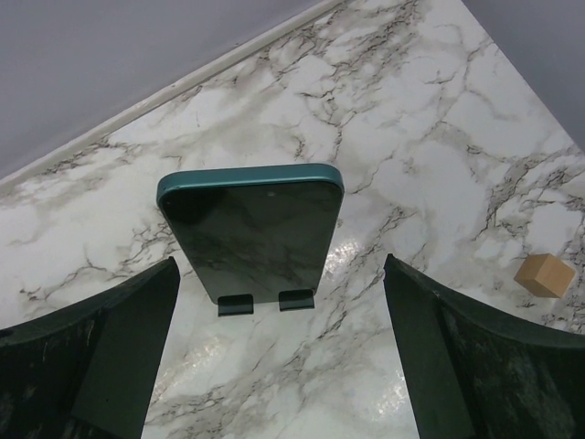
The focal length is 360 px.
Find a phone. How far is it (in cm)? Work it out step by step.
Pixel: (252, 229)
Edges: (179, 244), (332, 235)
Span in the image = sqrt((332 - 179)**2 + (244 - 235)**2) = 153 px
Physical span ~ 7.1 cm
Depth = focal length * physical span / span in the image = 360 * 7.1 / 153 = 16.7 cm
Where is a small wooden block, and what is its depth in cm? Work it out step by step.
Pixel: (543, 273)
Edges: (534, 293), (556, 258)
Span in the image = sqrt((556 - 534)**2 + (293 - 258)**2) = 41 px
Physical span ~ 3.3 cm
Depth = focal length * physical span / span in the image = 360 * 3.3 / 41 = 29.0 cm
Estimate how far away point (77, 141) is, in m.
0.298
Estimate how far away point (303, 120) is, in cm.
31.1
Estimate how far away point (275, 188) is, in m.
0.131
